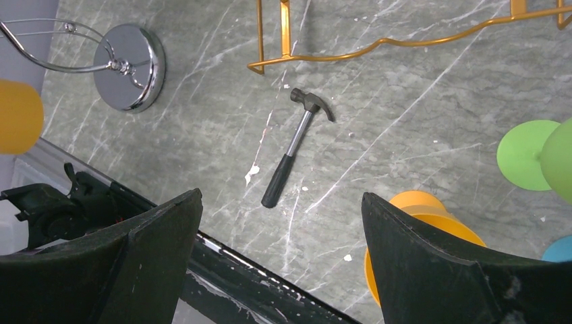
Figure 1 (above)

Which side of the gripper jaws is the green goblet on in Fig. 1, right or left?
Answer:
right
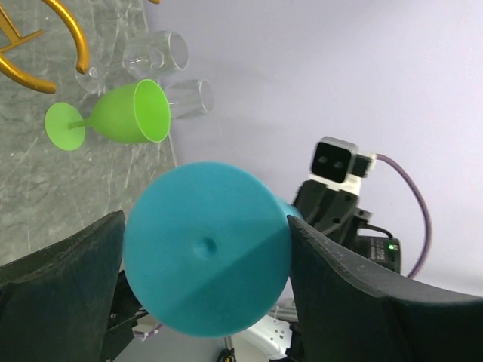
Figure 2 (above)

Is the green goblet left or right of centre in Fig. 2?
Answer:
left
